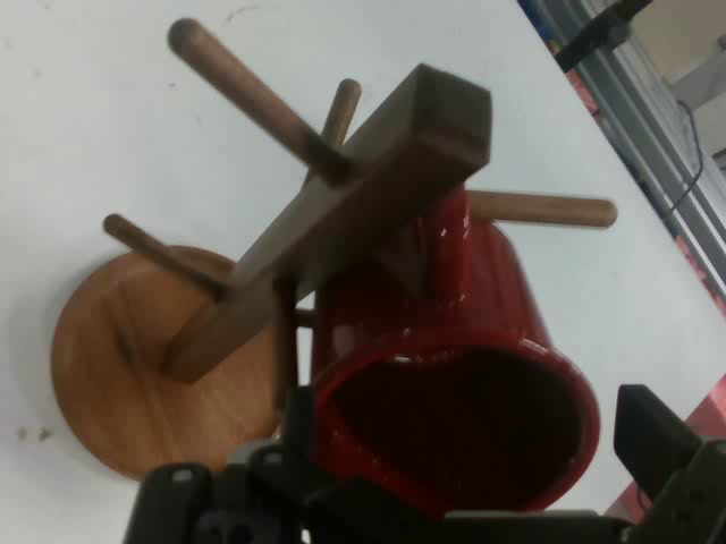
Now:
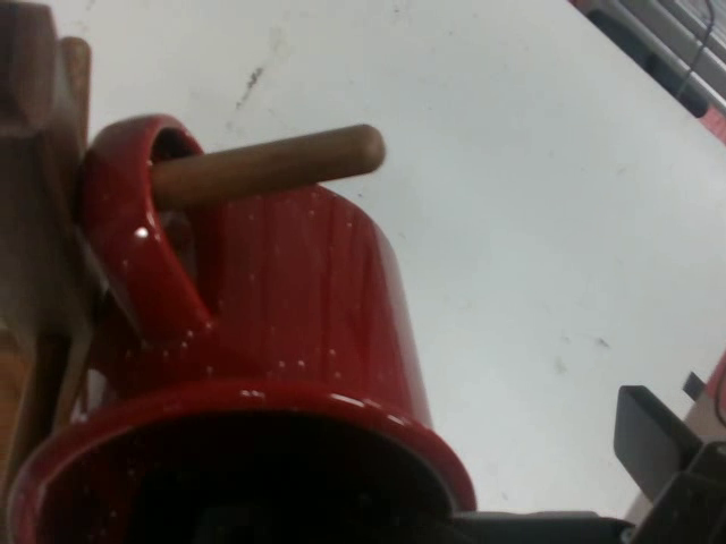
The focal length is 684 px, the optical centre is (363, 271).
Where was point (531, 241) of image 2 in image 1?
hidden
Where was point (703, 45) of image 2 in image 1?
[689, 190]
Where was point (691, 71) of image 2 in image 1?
[674, 209]
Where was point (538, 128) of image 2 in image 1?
hidden
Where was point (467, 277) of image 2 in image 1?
hidden
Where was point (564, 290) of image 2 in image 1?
hidden
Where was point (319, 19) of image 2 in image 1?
hidden
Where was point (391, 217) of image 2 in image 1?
hidden
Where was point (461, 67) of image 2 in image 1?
[506, 154]
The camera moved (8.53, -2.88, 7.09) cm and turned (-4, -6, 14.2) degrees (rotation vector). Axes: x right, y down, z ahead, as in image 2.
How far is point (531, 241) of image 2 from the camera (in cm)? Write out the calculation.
In image 1: hidden, so can't triangulate
Depth ≈ 50.3 cm
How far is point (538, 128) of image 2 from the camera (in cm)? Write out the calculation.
In image 1: hidden, so can't triangulate
Depth ≈ 54.4 cm
